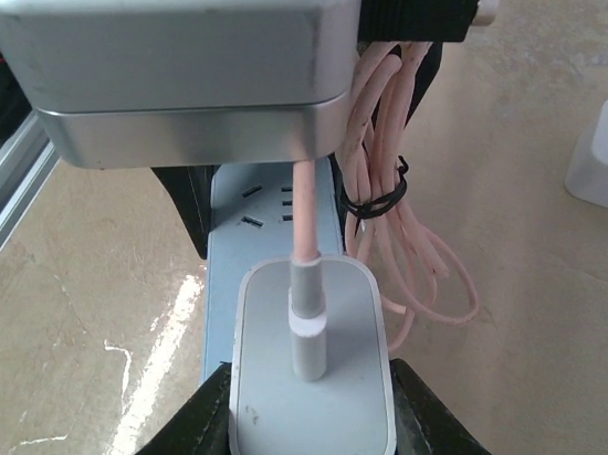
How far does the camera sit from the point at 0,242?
0.28m

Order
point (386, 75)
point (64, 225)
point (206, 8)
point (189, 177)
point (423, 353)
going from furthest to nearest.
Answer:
1. point (64, 225)
2. point (423, 353)
3. point (189, 177)
4. point (386, 75)
5. point (206, 8)

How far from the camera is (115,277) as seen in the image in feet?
0.80

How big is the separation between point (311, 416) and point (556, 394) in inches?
6.52

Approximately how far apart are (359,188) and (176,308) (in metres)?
0.15

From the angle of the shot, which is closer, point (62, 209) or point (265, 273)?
point (265, 273)

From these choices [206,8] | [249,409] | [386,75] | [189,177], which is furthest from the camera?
[189,177]

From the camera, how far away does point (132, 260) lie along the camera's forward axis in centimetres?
24.8

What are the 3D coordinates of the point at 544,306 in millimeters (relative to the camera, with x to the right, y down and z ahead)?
(118, 39, 209)

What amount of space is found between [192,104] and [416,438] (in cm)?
6.2

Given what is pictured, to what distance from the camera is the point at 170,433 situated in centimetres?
6.4

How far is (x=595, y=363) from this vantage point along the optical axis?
0.636ft

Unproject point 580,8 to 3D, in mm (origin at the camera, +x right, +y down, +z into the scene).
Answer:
(196, -155, 303)

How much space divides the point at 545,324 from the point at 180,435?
196 millimetres

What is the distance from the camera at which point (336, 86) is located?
6.5cm

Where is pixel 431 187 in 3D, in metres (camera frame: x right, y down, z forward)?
(0.073, -0.023, 0.248)

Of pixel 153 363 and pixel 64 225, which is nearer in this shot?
pixel 153 363

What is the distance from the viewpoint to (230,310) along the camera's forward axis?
0.13 m

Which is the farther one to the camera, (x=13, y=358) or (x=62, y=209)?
(x=62, y=209)

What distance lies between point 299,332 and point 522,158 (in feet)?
0.74

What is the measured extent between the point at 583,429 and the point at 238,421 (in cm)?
17.8

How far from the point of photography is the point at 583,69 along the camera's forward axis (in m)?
0.28

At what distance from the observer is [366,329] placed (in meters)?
0.08
